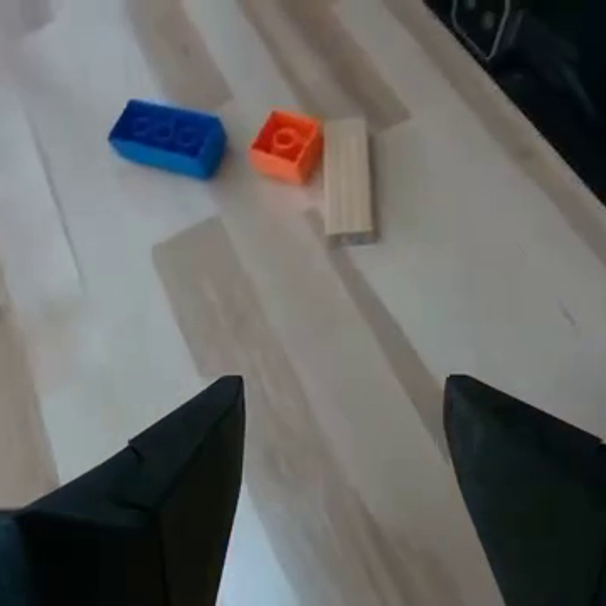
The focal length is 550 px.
In this photo, which way should my eyes move to go from the pale natural-wood rectangular block seen at (349, 204) to the blue block seen at (165, 137), right or left? Format: JSON
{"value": "left"}

Between the pale natural-wood rectangular block seen at (349, 204) and the blue block seen at (165, 137), which has the smaller pixel column number, counting from the image's left edge: the pale natural-wood rectangular block seen at (349, 204) or the blue block seen at (165, 137)? Format: JSON
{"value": "the blue block"}

